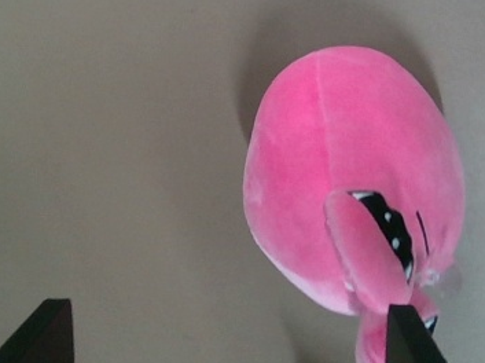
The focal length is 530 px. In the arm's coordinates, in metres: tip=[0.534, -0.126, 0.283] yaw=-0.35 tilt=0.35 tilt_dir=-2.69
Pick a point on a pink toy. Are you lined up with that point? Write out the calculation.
Pink toy: pixel (349, 172)
Where the gripper would land: (310, 158)
Gap right in the image ≈ 0.023 m
Gap up in the image ≈ -0.003 m
Image right, in the arm's axes = (cos(yaw), sin(yaw)) = (cos(-0.35), sin(-0.35)) = (0.939, -0.343)
Image up, in the arm's axes = (-sin(yaw), cos(yaw)) = (0.343, 0.939)
Move = gap right · image right + gap up · image up = 0.023 · (0.939, -0.343) + (-0.003) · (0.343, 0.939) = (0.021, -0.011) m
Target = tip + move = (0.534, -0.126) + (0.021, -0.011) = (0.555, -0.137) m
Distance to move = √(0.021² + (-0.011)²) = 0.024 m
Lined up (within 0.02 m)? 0.024 ≥ 0.02, so no
